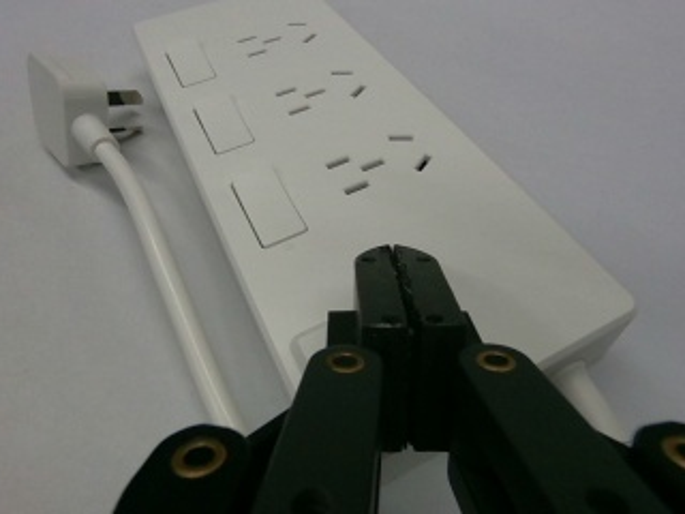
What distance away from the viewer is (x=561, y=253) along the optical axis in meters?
0.122

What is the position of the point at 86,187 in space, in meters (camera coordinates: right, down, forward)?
(-0.100, -0.027, 0.182)

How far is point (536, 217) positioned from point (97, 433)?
0.134 meters

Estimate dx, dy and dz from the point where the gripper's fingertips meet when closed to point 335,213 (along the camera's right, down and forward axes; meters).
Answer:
(-0.013, -0.019, 0.023)

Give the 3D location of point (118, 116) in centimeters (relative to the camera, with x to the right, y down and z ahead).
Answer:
(-9.4, -5.9, 19.6)

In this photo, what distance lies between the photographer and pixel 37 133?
0.204 meters

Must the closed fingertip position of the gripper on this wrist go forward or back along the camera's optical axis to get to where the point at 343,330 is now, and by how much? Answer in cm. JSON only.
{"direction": "back", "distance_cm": 2.7}

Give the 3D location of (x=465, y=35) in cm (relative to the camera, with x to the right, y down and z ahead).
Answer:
(6.4, -11.5, 23.8)

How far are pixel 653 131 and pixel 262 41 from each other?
0.166 metres

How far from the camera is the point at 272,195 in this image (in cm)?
13.9

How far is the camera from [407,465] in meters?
0.106

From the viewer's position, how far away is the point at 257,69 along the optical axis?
18.1cm

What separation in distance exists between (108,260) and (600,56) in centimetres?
23.5

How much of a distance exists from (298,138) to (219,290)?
0.185 ft

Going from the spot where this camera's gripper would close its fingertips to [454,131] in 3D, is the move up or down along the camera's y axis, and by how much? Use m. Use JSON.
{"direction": "up", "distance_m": 0.048}

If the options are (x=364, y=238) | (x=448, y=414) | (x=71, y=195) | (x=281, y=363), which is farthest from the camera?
(x=71, y=195)

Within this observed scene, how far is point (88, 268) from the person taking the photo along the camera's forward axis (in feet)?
0.520

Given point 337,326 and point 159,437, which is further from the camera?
point 159,437

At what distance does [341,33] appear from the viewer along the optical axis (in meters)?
0.196

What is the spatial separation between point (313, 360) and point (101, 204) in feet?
0.462

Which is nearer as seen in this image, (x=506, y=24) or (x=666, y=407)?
(x=666, y=407)

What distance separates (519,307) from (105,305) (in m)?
0.124

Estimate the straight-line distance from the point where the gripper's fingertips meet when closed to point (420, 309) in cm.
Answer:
3.4

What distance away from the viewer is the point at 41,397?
0.132m

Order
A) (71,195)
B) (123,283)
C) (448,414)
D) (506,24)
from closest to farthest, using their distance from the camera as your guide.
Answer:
(448,414), (123,283), (71,195), (506,24)

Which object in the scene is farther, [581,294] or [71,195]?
[71,195]

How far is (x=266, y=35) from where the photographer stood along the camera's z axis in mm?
197
